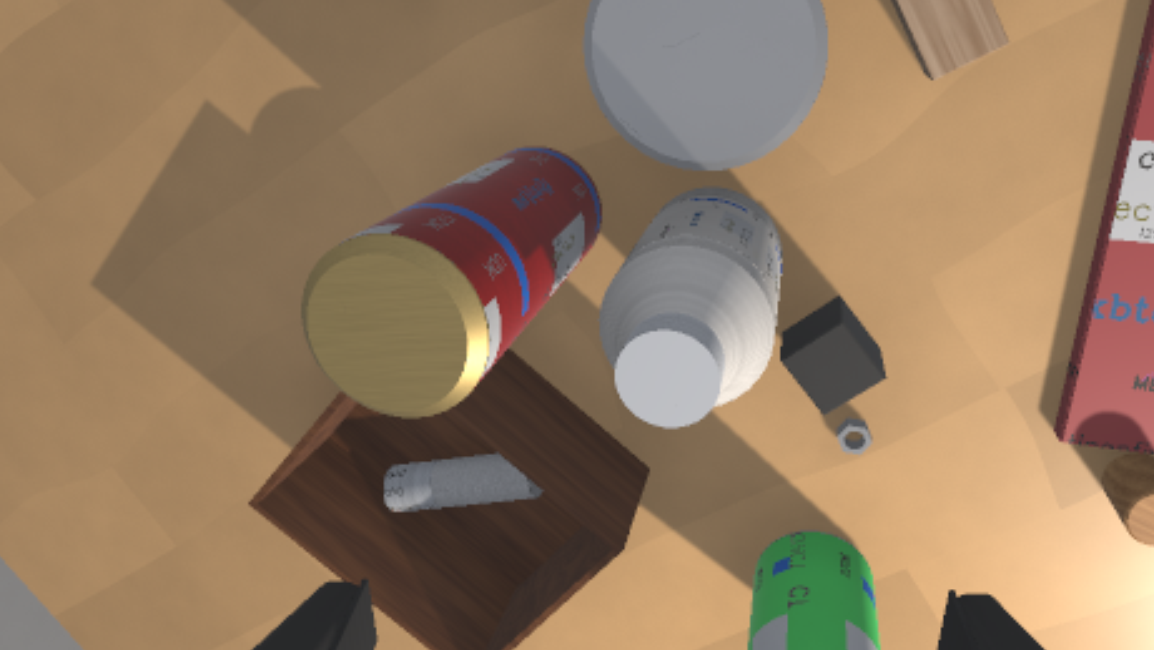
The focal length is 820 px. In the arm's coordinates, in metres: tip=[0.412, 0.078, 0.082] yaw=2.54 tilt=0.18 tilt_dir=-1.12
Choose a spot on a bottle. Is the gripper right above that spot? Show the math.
Bottle: pixel (693, 307)
Spot straight below the gripper: (728, 325)
Error right in the picture ≈ -0.010 m
Error up in the picture ≈ 0.006 m
Picture right, in the arm's axes = (cos(yaw), sin(yaw)) = (cos(2.54), sin(2.54)) = (-0.824, 0.566)
Picture up, in the arm's axes = (-sin(yaw), cos(yaw)) = (-0.566, -0.824)
Move = error right × picture right + error up × picture up = -0.010 × (-0.824, 0.566) + 0.006 × (-0.566, -0.824) = (0.005, -0.011) m
New position = tip + move = (0.412, 0.078) + (0.005, -0.011) = (0.417, 0.067) m
Length of the move = √(0.005² + (-0.011)²) = 0.012 m
Lined up (within 0.02 m)? 0.012 < 0.02, so yes
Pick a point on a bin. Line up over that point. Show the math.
Bin: pixel (462, 553)
Spot straight below the gripper: (728, 325)
Error right in the picture ≈ -0.128 m
Error up in the picture ≈ -0.168 m
Picture right, in the arm's axes = (cos(yaw), sin(yaw)) = (cos(2.54), sin(2.54)) = (-0.824, 0.566)
Picture up, in the arm's axes = (-sin(yaw), cos(yaw)) = (-0.566, -0.824)
Move = error right × picture right + error up × picture up = -0.128 × (-0.824, 0.566) + (-0.168) × (-0.566, -0.824) = (0.201, 0.066) m
New position = tip + move = (0.412, 0.078) + (0.201, 0.066) = (0.613, 0.144) m
Length of the move = √(0.201² + 0.066²) = 0.212 m
Lined up to begin with (within 0.02 m)? 0.212 ≥ 0.02, so no
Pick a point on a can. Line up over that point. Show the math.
Can: pixel (450, 282)
Spot straight below the gripper: (728, 325)
Error right in the picture ≈ -0.069 m
Error up in the picture ≈ 0.022 m
Picture right, in the arm's axes = (cos(yaw), sin(yaw)) = (cos(2.54), sin(2.54)) = (-0.824, 0.566)
Picture up, in the arm's axes = (-sin(yaw), cos(yaw)) = (-0.566, -0.824)
Move = error right × picture right + error up × picture up = -0.069 × (-0.824, 0.566) + 0.022 × (-0.566, -0.824) = (0.044, -0.057) m
New position = tip + move = (0.412, 0.078) + (0.044, -0.057) = (0.456, 0.021) m
Length of the move = √(0.044² + (-0.057)²) = 0.072 m
Lined up to begin with (within 0.02 m)? 0.072 ≥ 0.02, so no
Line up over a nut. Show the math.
Nut: pixel (854, 427)
Spot straight below the gripper: (728, 325)
Error right in the picture ≈ 0.048 m
Error up in the picture ≈ -0.079 m
Picture right, in the arm's axes = (cos(yaw), sin(yaw)) = (cos(2.54), sin(2.54)) = (-0.824, 0.566)
Picture up, in the arm's axes = (-sin(yaw), cos(yaw)) = (-0.566, -0.824)
Move = error right × picture right + error up × picture up = 0.048 × (-0.824, 0.566) + (-0.079) × (-0.566, -0.824) = (0.005, 0.092) m
New position = tip + move = (0.412, 0.078) + (0.005, 0.092) = (0.417, 0.170) m
Length of the move = √(0.005² + 0.092²) = 0.092 m
Lined up to begin with (within 0.02 m)? 0.092 ≥ 0.02, so no
